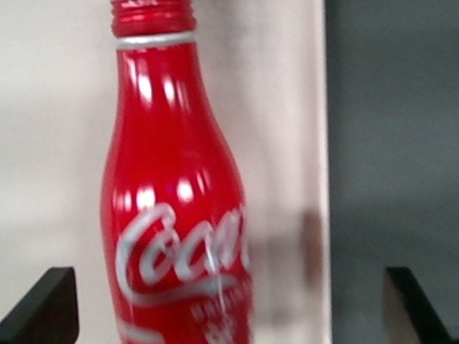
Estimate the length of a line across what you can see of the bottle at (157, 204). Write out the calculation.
True span ≈ 4.6 cm
Edges: (101, 210), (244, 197)
Apparent span = √((244 − 101)² + (210 − 197)²) = 144 px
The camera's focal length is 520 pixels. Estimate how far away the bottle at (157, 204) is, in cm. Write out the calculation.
Distance from the camera = focal length × true span ÷ apparent span = 520 × 4.6 ÷ 144 = 16.6 cm
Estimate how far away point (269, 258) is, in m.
0.218
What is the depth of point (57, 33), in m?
0.208
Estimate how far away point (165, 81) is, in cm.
16.4
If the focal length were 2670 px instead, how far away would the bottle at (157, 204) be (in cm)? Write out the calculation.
Distance from the camera = focal length × true span ÷ apparent span = 2670 × 4.6 ÷ 144 = 85.3 cm
